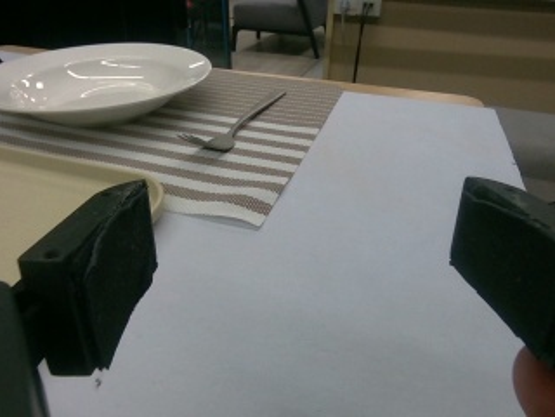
Looking through the camera, the surface at 176,98 is about 0.405 meters away.
Looking through the camera, the table cover @ 361,261 is about 0.199 meters away.
The placemat @ 257,174 lies at roughly 0.271 meters from the camera.
The real-world distance between the placemat @ 257,174 and the table cover @ 361,261 is approximately 0.107 meters.
In the depth comparison of the surface at 129,79 and the surface at 370,355, the closer one is the surface at 370,355.
A string stretched from the surface at 101,132 to the surface at 42,39 would measure 1.077 meters.
